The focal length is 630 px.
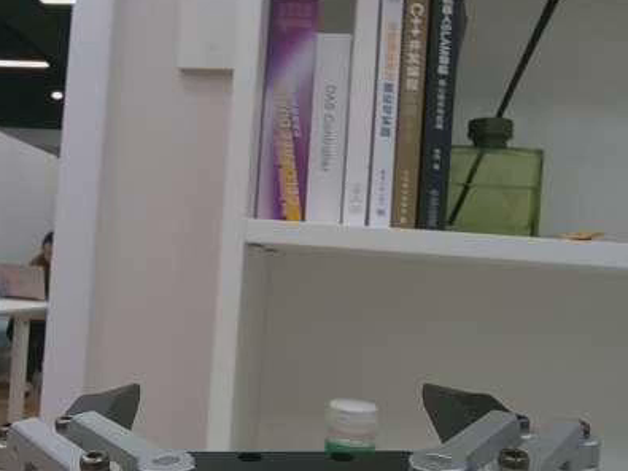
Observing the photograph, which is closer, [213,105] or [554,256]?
[554,256]

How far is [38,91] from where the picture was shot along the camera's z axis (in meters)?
5.852

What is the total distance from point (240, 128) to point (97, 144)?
0.312 m

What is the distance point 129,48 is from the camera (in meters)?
0.742

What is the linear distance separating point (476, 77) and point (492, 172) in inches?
7.05

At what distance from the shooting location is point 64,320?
71.3 cm

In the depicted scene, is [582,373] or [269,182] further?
[582,373]

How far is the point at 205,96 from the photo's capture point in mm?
739

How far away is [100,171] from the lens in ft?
2.394

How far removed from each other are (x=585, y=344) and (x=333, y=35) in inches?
17.17

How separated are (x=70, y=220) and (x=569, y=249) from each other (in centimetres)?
53.5

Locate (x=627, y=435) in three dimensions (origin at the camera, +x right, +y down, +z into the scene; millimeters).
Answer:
(338, 218, 706)

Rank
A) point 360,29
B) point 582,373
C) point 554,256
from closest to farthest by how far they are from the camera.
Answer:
point 554,256 → point 360,29 → point 582,373

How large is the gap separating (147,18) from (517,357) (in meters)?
0.583

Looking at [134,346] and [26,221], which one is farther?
[26,221]

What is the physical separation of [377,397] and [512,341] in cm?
16.1

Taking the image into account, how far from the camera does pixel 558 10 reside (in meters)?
0.731

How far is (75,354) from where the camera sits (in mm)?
711

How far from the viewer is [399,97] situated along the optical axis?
1.766 ft

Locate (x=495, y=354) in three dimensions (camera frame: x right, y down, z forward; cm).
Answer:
(19.9, 13.2, 71.1)

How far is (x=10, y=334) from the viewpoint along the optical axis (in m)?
4.119

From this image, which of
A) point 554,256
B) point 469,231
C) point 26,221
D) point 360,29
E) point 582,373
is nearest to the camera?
point 554,256

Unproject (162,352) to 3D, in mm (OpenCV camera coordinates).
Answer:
(-180, 139, 725)
